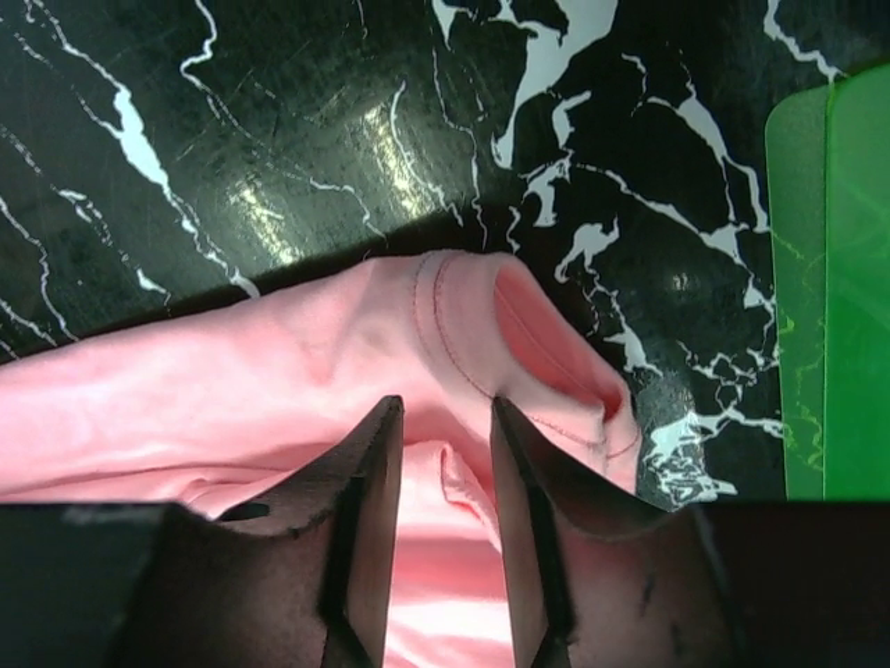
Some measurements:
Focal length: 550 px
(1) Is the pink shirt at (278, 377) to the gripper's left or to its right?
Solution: left
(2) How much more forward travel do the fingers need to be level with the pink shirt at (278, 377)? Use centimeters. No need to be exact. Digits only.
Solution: 3
